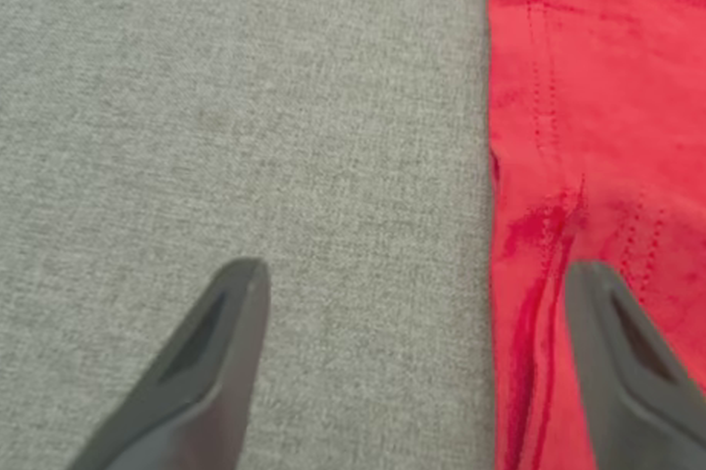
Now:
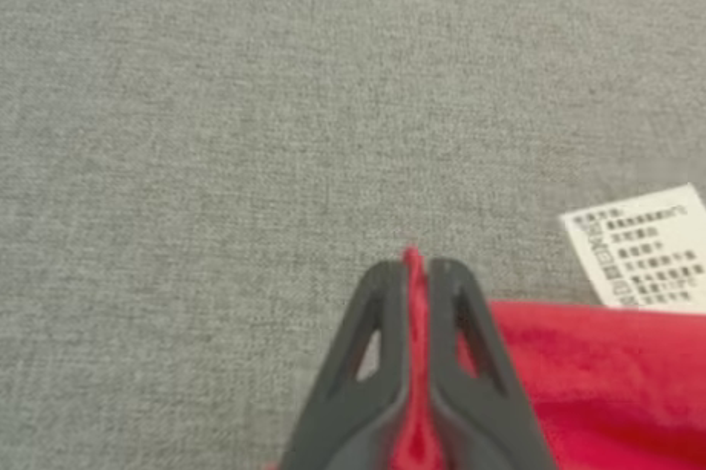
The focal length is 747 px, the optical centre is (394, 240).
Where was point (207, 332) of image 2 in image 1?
[437, 66]
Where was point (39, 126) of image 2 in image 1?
out of view
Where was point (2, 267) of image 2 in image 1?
[295, 16]
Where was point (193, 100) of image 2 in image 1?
out of view
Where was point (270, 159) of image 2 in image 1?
out of view
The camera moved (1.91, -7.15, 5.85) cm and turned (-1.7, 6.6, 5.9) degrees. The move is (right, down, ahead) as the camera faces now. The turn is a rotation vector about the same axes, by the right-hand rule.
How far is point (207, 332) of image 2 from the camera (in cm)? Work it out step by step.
In image 1: (437, 66)
Lens distortion: small
With the camera's turn undone = (437, 66) rotated by (1.7, -6.6, -5.9) degrees = (332, 43)
Disparity in y = 43 − 332 = -289 px
Pixels from centre = 43 − 240 = -197 px
Depth = (focal length × move down − pixels from centre × move ahead) / disparity = (747 × (-7.15) − (-197) × 5.85) / (-289) = (-5341.05 − (-1152.45)) / (-289) = -4188.6 / (-289) = 14.5 cm
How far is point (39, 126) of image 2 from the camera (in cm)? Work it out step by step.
In image 1: out of view, so can't triangulate
Depth ≈ 17.3 cm
